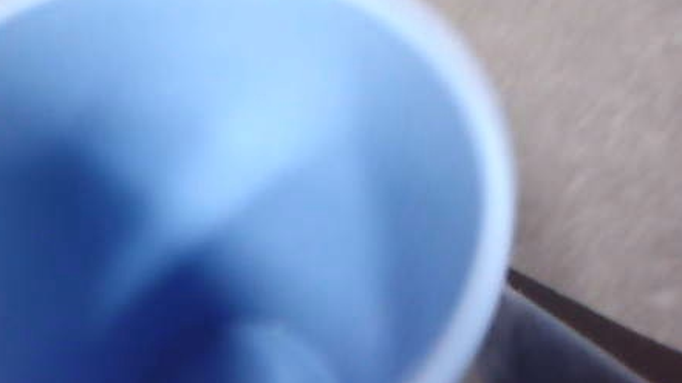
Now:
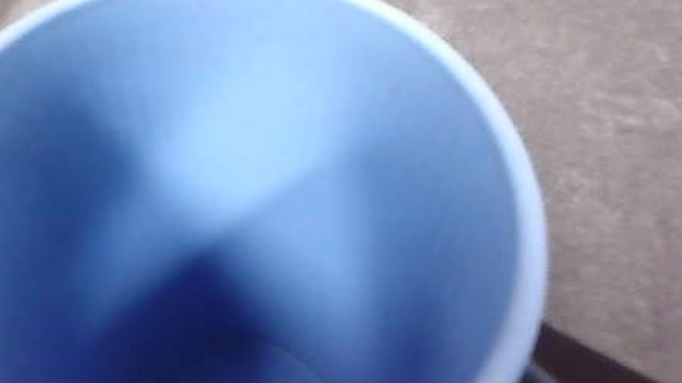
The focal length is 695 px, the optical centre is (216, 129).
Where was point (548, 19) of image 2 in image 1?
out of view
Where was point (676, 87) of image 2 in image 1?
out of view
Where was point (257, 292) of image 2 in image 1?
on the gripper
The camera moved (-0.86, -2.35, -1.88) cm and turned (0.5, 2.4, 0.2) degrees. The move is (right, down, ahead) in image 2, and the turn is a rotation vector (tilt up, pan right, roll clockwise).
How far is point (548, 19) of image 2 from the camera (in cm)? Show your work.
Same point in image 1: out of view, so can't triangulate
Depth ≈ 28.6 cm
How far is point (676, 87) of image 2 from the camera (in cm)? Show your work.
Same point in image 1: out of view, so can't triangulate
Depth ≈ 25.8 cm
